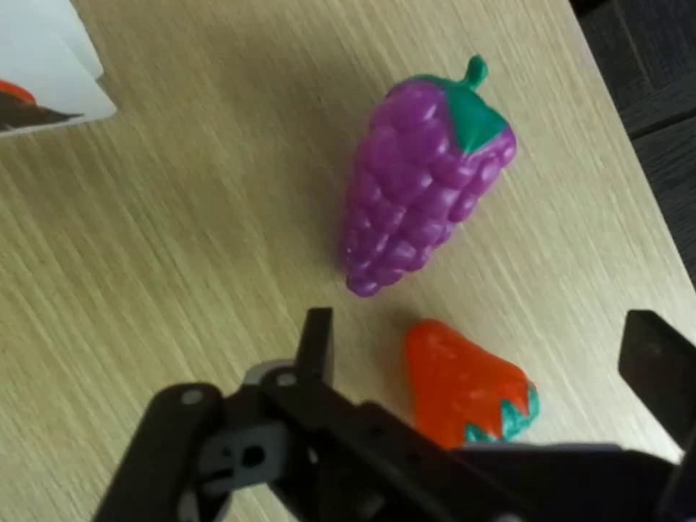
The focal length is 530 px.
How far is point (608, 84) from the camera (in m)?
1.092
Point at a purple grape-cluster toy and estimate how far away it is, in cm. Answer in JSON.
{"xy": [417, 188], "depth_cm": 16.6}
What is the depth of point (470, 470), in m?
0.079
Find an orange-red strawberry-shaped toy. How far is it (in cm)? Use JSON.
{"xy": [457, 384], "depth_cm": 17.4}
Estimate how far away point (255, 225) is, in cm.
19.0
